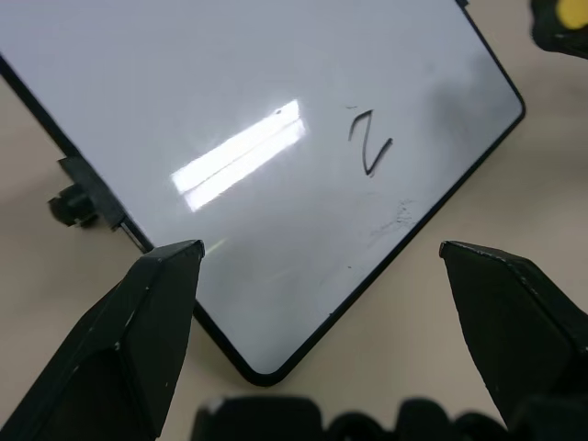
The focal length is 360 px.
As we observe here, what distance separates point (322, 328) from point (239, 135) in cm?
9.6

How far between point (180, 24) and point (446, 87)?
164 millimetres

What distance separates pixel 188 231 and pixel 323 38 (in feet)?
0.428

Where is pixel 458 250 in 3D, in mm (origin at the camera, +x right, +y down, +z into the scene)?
(44, 8, 97)

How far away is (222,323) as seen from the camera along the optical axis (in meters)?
0.150

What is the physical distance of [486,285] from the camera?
0.082 m

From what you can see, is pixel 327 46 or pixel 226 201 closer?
pixel 226 201

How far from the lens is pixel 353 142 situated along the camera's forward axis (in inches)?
7.59

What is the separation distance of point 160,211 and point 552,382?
5.36 inches

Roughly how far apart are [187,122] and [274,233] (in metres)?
0.063

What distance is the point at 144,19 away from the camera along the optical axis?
0.528 feet

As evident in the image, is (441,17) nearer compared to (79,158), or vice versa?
(79,158)

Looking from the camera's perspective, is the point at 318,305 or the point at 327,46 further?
the point at 327,46

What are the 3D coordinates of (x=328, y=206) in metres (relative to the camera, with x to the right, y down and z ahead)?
(0.017, -0.008, 0.180)

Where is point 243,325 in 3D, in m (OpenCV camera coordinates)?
(-0.021, 0.044, 0.153)

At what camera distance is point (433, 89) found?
0.738 feet

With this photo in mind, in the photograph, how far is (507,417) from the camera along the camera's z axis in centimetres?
7.4

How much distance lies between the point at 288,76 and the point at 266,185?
0.198 feet

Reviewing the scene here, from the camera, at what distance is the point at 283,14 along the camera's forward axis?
19.2cm

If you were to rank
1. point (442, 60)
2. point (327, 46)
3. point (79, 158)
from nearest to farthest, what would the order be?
point (79, 158) → point (327, 46) → point (442, 60)

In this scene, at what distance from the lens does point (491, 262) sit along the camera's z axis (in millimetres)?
80

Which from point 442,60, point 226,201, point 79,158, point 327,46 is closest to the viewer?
point 79,158

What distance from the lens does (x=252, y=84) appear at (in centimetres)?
17.7
